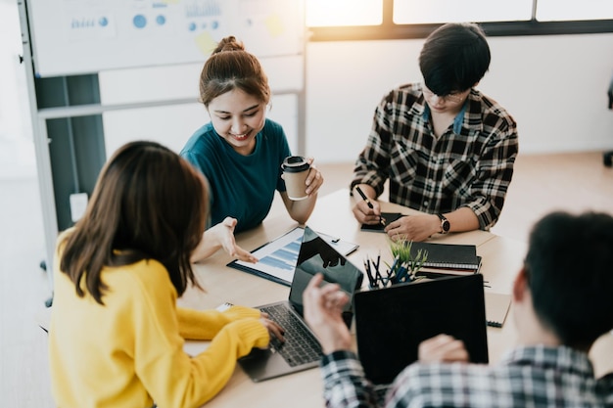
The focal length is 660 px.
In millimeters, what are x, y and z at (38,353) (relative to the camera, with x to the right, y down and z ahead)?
(-1046, 585, 2596)

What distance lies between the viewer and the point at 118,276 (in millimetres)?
1190

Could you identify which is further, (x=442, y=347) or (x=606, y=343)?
(x=606, y=343)

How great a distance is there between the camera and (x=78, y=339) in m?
1.23

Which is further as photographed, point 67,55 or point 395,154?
point 67,55

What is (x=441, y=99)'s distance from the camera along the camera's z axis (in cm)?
204

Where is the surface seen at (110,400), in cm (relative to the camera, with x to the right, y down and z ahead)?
(-37, 37, 125)

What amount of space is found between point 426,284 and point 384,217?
76cm

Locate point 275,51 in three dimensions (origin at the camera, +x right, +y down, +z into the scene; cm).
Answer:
(-15, -77, 334)

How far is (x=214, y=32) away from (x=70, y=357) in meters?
2.17

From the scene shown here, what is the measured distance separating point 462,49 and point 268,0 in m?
1.56

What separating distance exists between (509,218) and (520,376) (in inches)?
126

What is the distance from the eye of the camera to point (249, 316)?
1491 mm

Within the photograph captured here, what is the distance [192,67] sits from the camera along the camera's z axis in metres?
3.89

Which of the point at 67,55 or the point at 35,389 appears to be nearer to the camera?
the point at 35,389

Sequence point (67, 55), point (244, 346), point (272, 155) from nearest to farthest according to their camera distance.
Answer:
point (244, 346) < point (272, 155) < point (67, 55)

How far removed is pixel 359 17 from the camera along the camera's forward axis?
4.41 metres

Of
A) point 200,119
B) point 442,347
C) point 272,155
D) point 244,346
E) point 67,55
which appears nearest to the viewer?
point 442,347

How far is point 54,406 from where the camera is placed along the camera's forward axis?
2309 millimetres

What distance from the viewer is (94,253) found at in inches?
47.5

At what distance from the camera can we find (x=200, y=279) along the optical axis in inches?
67.7

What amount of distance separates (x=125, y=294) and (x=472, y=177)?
135cm

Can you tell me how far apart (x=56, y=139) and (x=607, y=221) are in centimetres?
300
